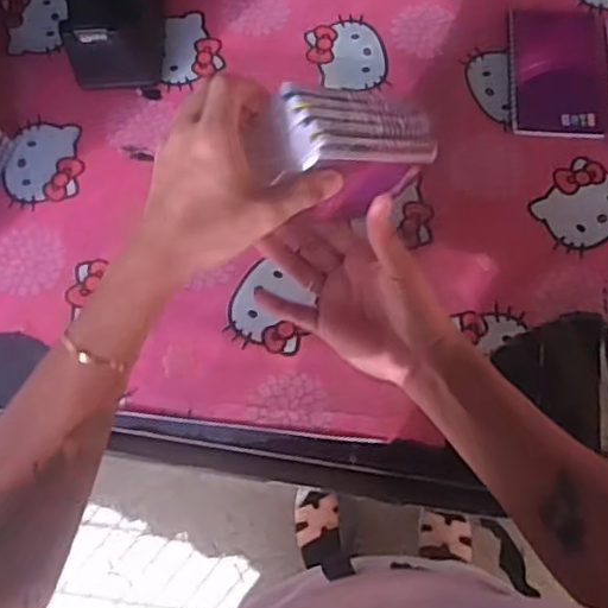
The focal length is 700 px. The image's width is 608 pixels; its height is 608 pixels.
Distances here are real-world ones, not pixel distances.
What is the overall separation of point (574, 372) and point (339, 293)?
0.204 metres

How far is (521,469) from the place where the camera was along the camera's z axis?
466mm

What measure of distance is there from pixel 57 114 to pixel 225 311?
0.844 feet

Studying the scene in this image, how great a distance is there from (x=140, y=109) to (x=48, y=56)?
12.2 centimetres

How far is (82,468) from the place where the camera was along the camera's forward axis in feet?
1.372

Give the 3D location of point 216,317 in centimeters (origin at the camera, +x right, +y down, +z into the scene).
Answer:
(-7.2, 0.7, 60.4)

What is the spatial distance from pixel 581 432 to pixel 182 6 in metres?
0.536

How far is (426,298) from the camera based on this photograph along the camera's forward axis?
48.9cm

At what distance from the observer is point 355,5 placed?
65.8 centimetres

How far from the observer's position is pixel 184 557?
1.454m

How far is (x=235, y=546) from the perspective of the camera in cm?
145.9

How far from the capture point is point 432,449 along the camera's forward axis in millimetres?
569

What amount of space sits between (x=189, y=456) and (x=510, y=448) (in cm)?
26.1

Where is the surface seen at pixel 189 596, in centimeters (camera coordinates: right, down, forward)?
(-20.7, 52.1, 143.6)

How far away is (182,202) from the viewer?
1.352 feet

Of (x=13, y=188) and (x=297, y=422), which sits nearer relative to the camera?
(x=297, y=422)

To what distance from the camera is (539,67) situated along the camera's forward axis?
619mm

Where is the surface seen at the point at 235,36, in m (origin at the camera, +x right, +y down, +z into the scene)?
(-0.068, -0.266, 0.656)

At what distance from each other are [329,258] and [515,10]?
1.072 feet
